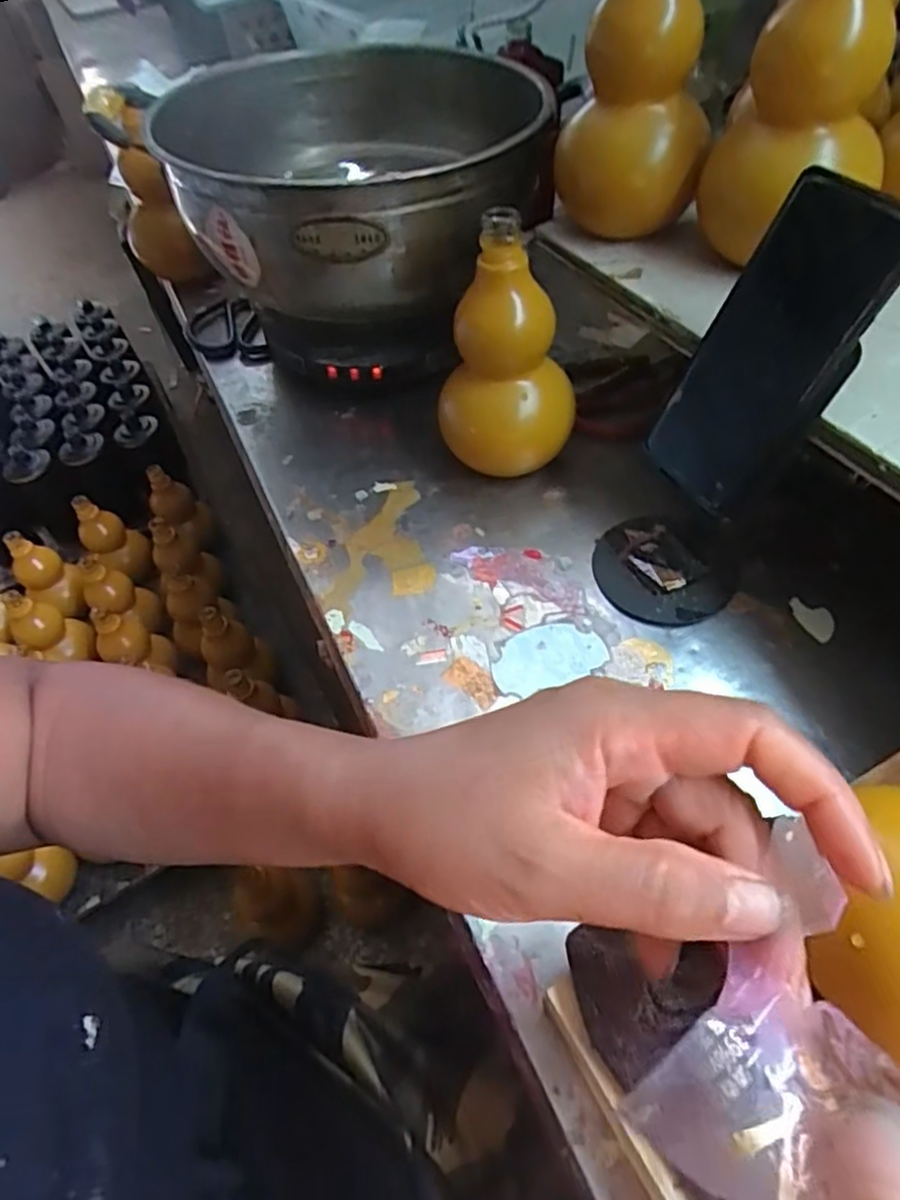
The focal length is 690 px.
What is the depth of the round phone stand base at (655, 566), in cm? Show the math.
Edges: (592, 572), (737, 572)
Actual size ≈ 9.7 cm
Size in the image = 737 - 592 = 145 px
Distance from the camera = focal length * actual size / size in the image = 690 * 9.7 / 145 = 46.2 cm
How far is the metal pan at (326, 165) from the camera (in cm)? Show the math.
Edges: (147, 149), (557, 117)
Actual size ≈ 36.6 cm
Size in the image = sqrt((557 - 147)^2 + (149 - 117)^2) = 411 px
Distance from the camera = focal length * actual size / size in the image = 690 * 36.6 / 411 = 61.4 cm
